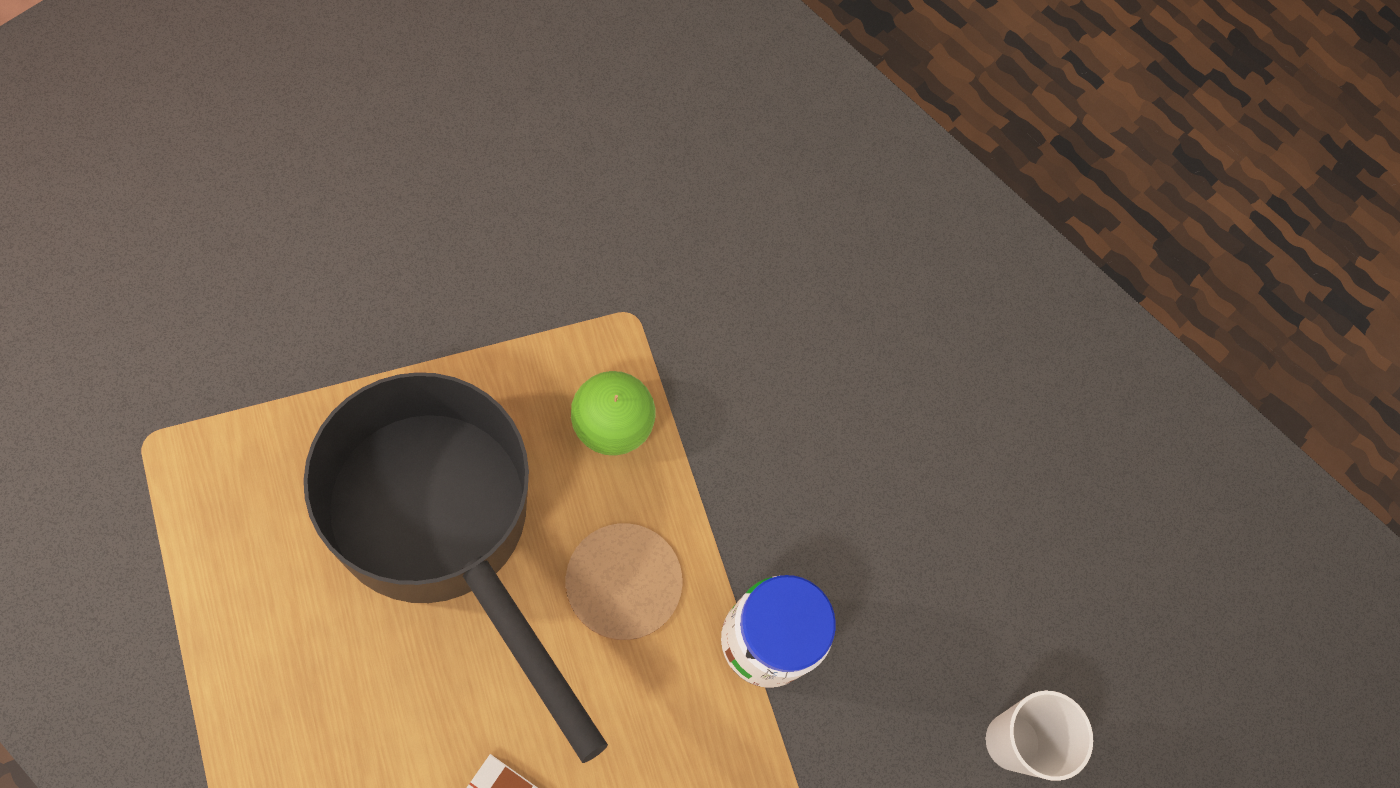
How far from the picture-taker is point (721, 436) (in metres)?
1.066

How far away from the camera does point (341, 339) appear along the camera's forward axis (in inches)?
41.40

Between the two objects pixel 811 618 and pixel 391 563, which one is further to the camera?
pixel 391 563

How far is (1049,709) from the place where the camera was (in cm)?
97.1

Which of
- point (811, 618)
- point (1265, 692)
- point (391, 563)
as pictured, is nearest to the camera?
point (811, 618)

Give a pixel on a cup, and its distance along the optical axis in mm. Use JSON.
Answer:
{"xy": [1042, 737], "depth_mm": 1000}

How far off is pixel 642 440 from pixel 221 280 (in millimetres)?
401

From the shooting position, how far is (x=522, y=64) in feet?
3.837

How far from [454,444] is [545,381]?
0.098m

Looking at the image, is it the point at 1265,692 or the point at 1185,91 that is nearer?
the point at 1265,692

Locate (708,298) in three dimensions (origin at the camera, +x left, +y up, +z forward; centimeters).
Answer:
(-0.8, 8.9, 111.0)

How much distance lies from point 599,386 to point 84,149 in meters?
0.525

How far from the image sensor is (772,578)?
3.041ft

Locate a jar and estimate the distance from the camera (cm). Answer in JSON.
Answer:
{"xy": [778, 631], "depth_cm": 91.2}

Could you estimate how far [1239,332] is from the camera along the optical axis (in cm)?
197.8

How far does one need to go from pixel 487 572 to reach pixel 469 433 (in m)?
0.168

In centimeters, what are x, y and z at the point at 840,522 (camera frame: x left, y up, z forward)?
(-12.4, -11.3, 105.3)

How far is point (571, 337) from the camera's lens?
107.9 cm

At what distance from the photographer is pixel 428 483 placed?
1.013m
